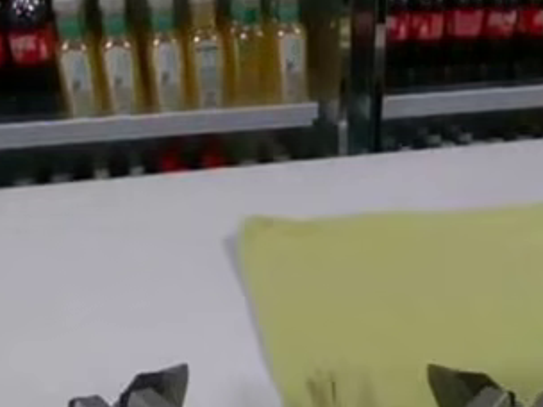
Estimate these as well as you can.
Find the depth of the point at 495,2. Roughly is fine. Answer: About 107 centimeters
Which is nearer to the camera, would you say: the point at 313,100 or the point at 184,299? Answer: The point at 184,299
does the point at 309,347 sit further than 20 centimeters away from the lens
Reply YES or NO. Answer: YES
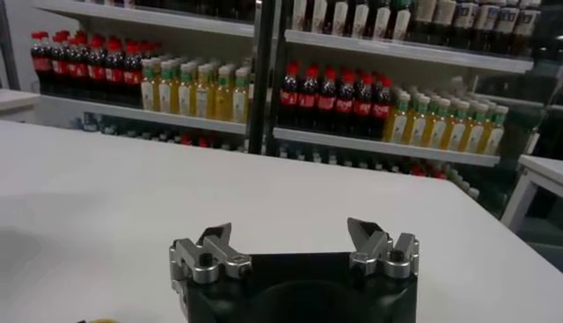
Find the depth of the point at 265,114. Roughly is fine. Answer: About 102 centimeters
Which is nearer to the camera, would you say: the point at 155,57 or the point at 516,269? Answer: The point at 516,269
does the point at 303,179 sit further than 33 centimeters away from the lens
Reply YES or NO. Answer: YES
